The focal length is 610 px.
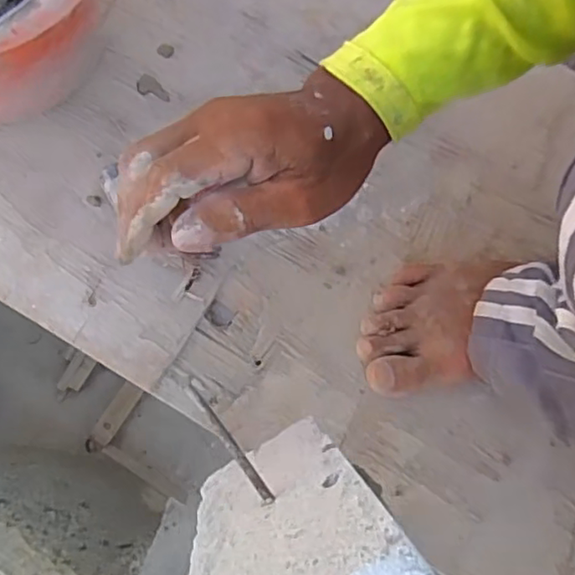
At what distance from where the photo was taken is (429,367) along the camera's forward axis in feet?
1.51

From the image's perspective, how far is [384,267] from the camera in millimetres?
499

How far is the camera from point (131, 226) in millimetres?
261

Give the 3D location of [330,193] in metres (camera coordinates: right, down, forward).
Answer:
(0.018, -0.045, 0.285)

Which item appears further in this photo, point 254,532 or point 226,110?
point 226,110

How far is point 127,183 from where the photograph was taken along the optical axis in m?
0.27

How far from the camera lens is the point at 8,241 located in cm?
44.0

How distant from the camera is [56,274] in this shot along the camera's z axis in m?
0.44

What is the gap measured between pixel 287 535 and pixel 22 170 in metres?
0.37

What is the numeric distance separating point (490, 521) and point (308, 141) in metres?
0.32

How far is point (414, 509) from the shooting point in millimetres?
449

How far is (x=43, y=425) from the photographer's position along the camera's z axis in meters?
2.05

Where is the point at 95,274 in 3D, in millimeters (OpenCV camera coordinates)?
(-146, -12, 445)

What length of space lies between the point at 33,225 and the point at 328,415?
263 millimetres

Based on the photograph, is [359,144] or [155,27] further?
[155,27]

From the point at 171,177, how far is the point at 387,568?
167 millimetres

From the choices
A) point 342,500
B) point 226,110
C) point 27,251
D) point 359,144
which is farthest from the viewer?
point 27,251

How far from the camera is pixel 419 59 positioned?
29.8 centimetres

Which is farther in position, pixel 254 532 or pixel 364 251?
pixel 364 251

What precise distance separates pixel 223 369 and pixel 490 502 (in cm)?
20.8

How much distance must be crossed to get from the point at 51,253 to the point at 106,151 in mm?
95

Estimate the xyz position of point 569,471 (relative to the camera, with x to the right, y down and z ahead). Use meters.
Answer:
(0.198, 0.129, 0.485)

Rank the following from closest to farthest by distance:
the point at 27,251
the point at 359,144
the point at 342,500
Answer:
the point at 342,500
the point at 359,144
the point at 27,251
